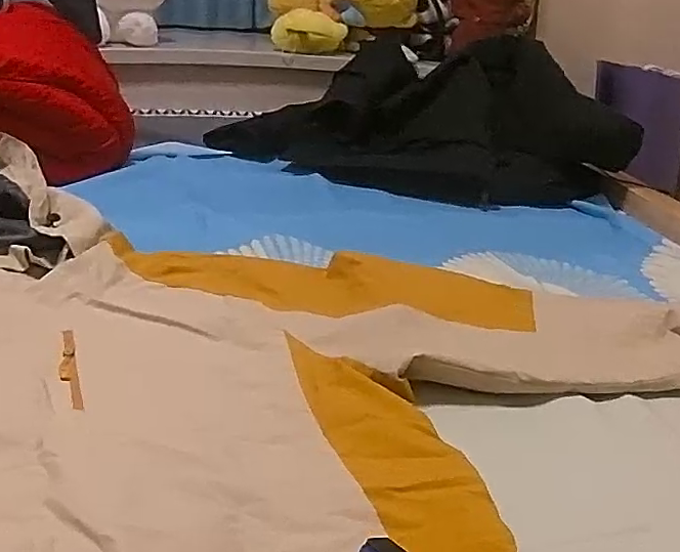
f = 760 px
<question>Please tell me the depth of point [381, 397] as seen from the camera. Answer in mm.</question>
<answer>Estimated at 541 millimeters.</answer>
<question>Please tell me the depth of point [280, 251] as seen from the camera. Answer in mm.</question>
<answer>Estimated at 839 millimeters.</answer>
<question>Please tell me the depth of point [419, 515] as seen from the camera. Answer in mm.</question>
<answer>Estimated at 419 millimeters.</answer>
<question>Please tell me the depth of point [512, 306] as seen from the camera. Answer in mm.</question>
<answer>Estimated at 752 millimeters.</answer>
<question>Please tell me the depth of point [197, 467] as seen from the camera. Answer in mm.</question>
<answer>Estimated at 434 millimeters.</answer>
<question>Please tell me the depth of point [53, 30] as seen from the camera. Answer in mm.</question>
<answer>Estimated at 1058 millimeters.</answer>
